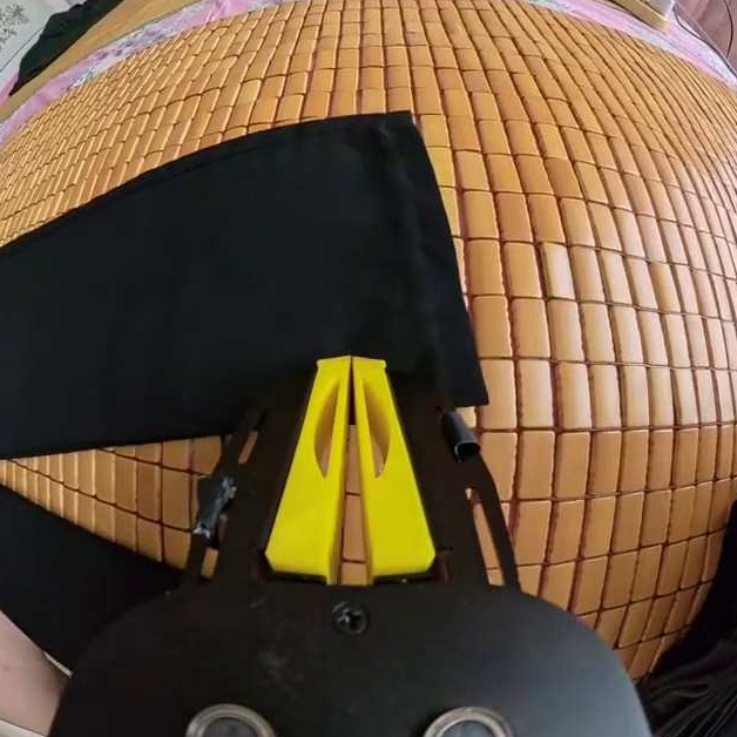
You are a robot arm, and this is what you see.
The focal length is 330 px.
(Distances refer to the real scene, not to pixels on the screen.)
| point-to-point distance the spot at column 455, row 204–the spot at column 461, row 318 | 76 millimetres |
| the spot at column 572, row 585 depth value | 141 millimetres |
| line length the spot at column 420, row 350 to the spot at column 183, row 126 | 292 millimetres |
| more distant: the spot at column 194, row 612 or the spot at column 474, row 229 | the spot at column 474, row 229 |
